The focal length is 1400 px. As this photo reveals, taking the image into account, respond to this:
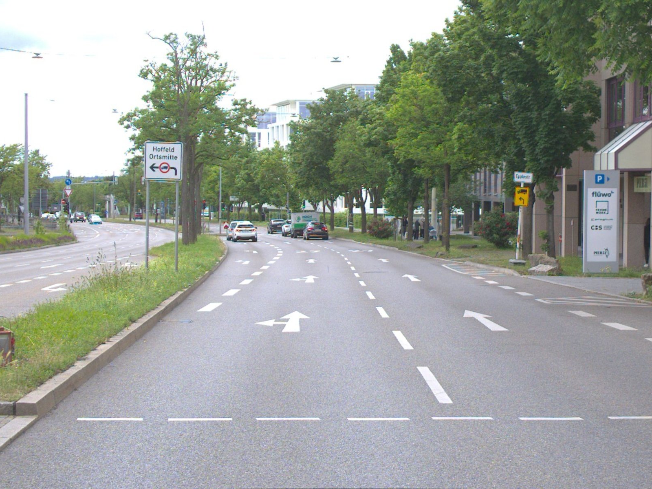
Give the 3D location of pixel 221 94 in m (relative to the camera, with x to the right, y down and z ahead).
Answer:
(-5.30, -7.56, 70.81)

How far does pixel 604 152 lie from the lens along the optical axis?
170ft

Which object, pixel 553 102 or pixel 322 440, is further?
pixel 553 102

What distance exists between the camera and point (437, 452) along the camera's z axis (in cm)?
936

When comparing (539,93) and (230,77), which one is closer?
(539,93)

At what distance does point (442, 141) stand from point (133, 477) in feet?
174

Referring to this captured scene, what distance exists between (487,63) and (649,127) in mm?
8971

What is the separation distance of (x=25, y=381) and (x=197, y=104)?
196ft

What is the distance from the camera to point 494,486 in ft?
27.0

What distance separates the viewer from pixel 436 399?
1240 centimetres

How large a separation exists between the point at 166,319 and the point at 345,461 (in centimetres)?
1316

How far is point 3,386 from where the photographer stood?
1128 cm

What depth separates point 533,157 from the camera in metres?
50.5

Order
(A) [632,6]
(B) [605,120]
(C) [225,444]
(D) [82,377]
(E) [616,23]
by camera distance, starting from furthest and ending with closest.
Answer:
(B) [605,120]
(E) [616,23]
(A) [632,6]
(D) [82,377]
(C) [225,444]

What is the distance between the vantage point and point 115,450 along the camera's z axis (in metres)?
9.28

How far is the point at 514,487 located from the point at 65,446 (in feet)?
10.3

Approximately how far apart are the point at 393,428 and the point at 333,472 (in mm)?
1988

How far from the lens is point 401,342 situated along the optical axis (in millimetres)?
18439

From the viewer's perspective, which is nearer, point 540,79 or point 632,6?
point 632,6

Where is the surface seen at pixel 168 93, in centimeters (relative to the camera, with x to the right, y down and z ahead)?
(-806, -763, 7130)

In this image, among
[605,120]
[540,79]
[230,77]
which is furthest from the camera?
[230,77]

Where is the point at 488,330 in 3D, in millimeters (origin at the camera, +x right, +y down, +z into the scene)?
(2407, 1270, 20714)

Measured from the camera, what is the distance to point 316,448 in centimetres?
949
